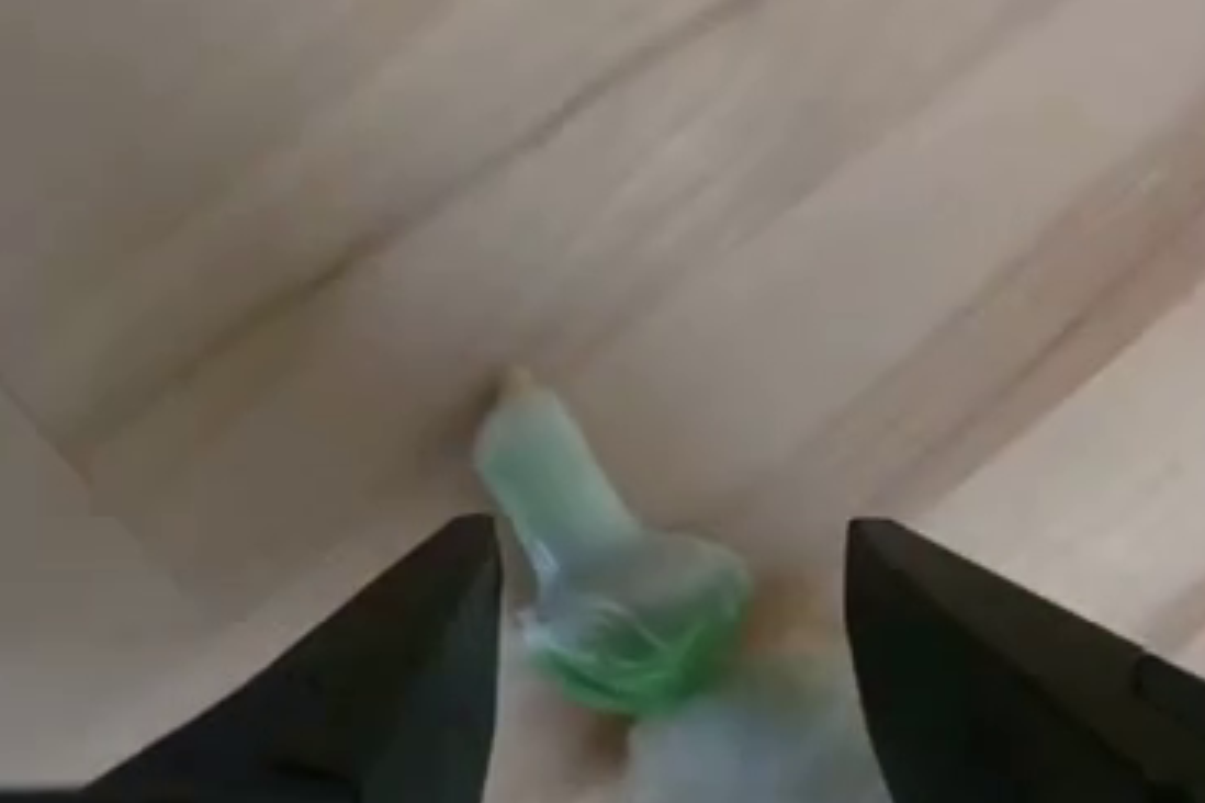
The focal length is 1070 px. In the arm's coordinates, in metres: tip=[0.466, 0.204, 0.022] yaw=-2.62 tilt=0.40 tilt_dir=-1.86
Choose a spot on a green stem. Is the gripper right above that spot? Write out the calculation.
Green stem: pixel (597, 567)
Spot straight below the gripper: (616, 522)
Offset right in the picture ≈ -0.003 m
Offset up in the picture ≈ -0.005 m
Picture right, in the arm's axes = (cos(yaw), sin(yaw)) = (cos(-2.62), sin(-2.62)) = (-0.867, -0.498)
Picture up, in the arm's axes = (-sin(yaw), cos(yaw)) = (0.498, -0.867)
Move = offset right × picture right + offset up × picture up = -0.003 × (-0.867, -0.498) + (-0.005) × (0.498, -0.867) = (0.000, 0.006) m
Target = tip + move = (0.466, 0.204) + (0.000, 0.006) = (0.466, 0.210) m
Length of the move = √(0.000² + 0.006²) = 0.006 m
Lined up (within 0.02 m)? 0.006 < 0.02, so yes
